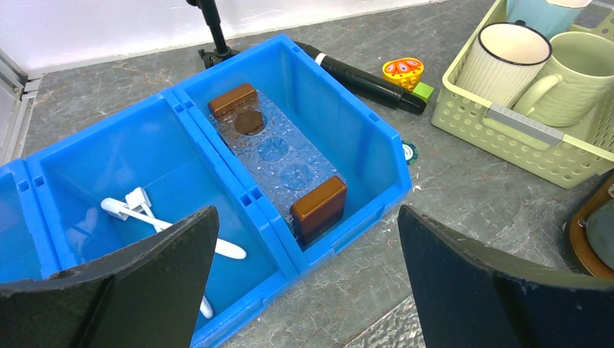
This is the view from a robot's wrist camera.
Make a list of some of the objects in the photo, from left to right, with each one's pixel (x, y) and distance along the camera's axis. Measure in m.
- blue plastic bin: [27, 251]; 0.355 m
- blue plastic bin: [153, 144]; 0.363 m
- white plastic stick: [226, 249]; 0.343 m
- blue plastic bin: [366, 150]; 0.351 m
- black cylindrical microphone: [372, 87]; 0.455 m
- green block: [423, 90]; 0.453 m
- white mug: [504, 58]; 0.374 m
- green plastic basket: [566, 157]; 0.354 m
- light green mug: [579, 72]; 0.444 m

